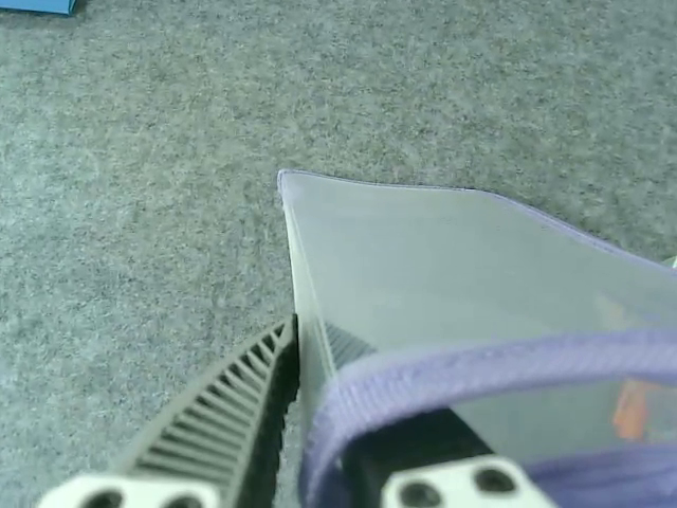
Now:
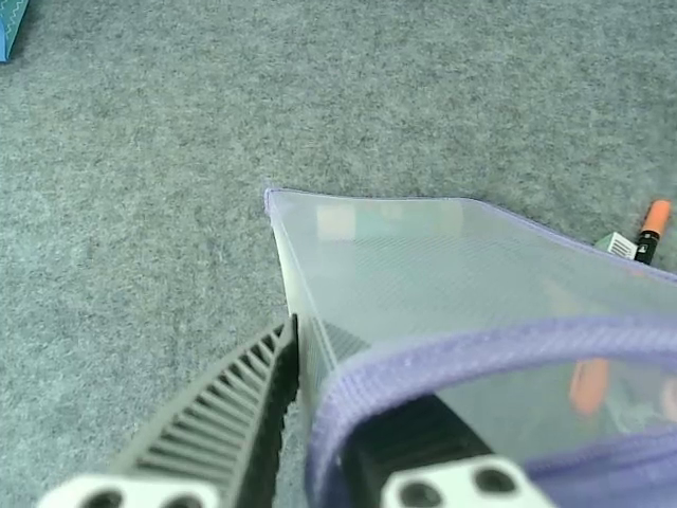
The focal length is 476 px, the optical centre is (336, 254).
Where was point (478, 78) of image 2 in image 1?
[548, 80]
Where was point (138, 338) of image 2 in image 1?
[175, 307]
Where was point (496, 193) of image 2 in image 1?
[555, 201]
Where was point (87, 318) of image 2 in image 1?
[127, 281]
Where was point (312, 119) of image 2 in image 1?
[371, 104]
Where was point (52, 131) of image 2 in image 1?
[108, 90]
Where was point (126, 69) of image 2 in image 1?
[187, 34]
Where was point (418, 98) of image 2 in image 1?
[483, 95]
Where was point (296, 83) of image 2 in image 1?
[359, 66]
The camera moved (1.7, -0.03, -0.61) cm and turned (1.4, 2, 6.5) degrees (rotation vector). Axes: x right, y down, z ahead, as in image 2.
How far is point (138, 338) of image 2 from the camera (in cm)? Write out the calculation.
Same point in image 1: (175, 307)
Lens distortion: small
With the camera's turn undone = (175, 307) rotated by (-1.4, -2, -6.5) degrees = (164, 339)
Parallax in x = 164 - 138 = 26 px
Pixels from centre = 164 - 336 = -172 px
Depth = (focal length * move right - pixels from centre * move ahead) / parallax = (476 * 1.7 - (-172) * (-0.61)) / 26 = (809.2 - 104.92) / 26 = 704.28 / 26 = 27.1 cm
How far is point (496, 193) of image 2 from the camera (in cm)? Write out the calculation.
Same point in image 1: (555, 201)
Lens distortion: small
With the camera's turn undone = (555, 201) rotated by (-1.4, -2, -6.5) degrees = (528, 190)
Parallax in x = 528 - 496 = 32 px
Pixels from centre = 528 - 336 = 192 px
Depth = (focal length * move right - pixels from centre * move ahead) / parallax = (476 * 1.7 - 192 * (-0.61)) / 32 = (809.2 - (-117.12)) / 32 = 926.32 / 32 = 28.9 cm
